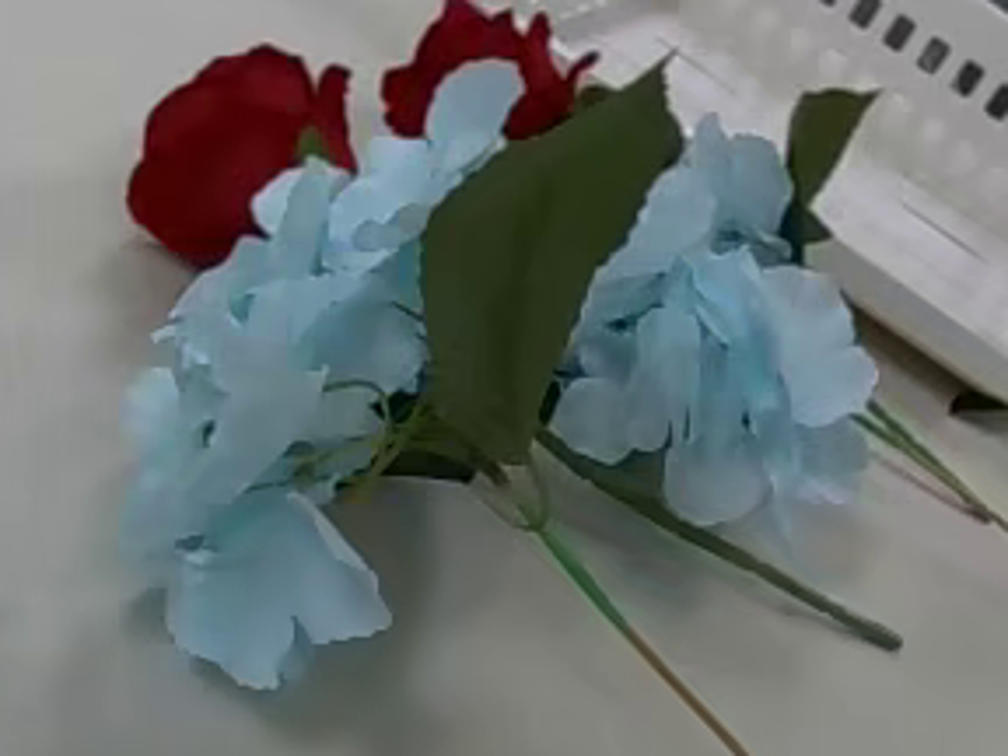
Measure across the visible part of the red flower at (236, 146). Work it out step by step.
Real size ~ 8.4 cm
Endpoints: (134, 217), (344, 73)
Apparent size = sqrt((344 - 134)**2 + (217 - 73)**2) = 255 px
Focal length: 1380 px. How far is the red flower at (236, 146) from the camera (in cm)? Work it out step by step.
Depth = focal length * real size / apparent size = 1380 * 8.4 / 255 = 45.5 cm
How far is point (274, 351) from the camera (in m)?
0.305
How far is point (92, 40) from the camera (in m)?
0.543
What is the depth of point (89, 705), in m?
0.328
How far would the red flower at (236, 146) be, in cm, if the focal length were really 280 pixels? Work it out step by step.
Depth = focal length * real size / apparent size = 280 * 8.4 / 255 = 9.2 cm
